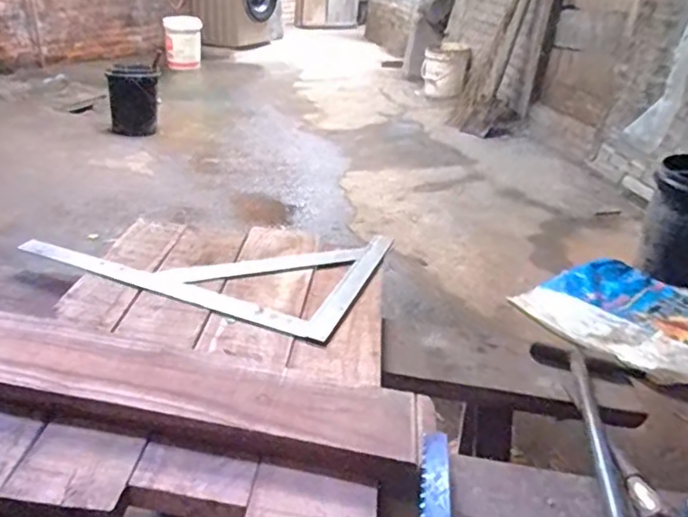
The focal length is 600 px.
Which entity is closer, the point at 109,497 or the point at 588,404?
the point at 109,497

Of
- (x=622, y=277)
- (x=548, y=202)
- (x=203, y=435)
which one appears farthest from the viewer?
(x=548, y=202)

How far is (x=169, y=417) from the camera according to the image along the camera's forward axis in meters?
0.673

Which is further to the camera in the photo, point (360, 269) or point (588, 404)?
point (360, 269)

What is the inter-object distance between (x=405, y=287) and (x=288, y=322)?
122.1 centimetres

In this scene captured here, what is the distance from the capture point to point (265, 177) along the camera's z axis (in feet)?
9.473

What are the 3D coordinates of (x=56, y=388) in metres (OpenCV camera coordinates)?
(-0.344, 0.156, 0.676)

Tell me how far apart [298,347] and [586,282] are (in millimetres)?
1509

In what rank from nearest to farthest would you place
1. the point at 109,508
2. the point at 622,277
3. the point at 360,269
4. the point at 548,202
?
the point at 109,508 → the point at 360,269 → the point at 622,277 → the point at 548,202

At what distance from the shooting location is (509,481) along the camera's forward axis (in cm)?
73.6

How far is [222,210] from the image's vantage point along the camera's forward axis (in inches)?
102.80

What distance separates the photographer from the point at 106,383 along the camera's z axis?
705 mm

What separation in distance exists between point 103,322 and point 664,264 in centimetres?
192.5

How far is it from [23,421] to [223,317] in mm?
326

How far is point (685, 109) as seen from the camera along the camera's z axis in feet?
8.481

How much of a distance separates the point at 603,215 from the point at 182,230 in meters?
2.030

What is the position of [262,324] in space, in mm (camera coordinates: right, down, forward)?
(-127, 102, 907)

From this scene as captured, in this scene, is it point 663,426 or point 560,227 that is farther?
point 560,227

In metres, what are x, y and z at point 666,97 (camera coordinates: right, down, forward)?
(1.170, -0.587, 2.361)

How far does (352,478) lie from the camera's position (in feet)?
2.195

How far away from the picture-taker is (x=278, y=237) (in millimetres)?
1190

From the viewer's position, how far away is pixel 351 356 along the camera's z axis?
0.870 metres

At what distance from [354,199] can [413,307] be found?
88.7cm
